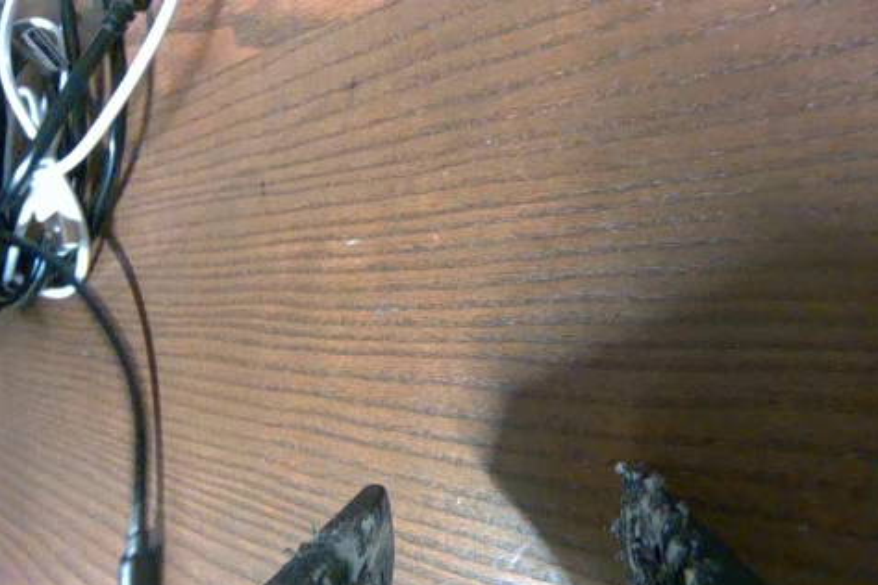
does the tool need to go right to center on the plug no
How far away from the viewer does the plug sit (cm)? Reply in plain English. It's 18.7 cm away.
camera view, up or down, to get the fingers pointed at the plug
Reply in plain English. Camera frame says down.
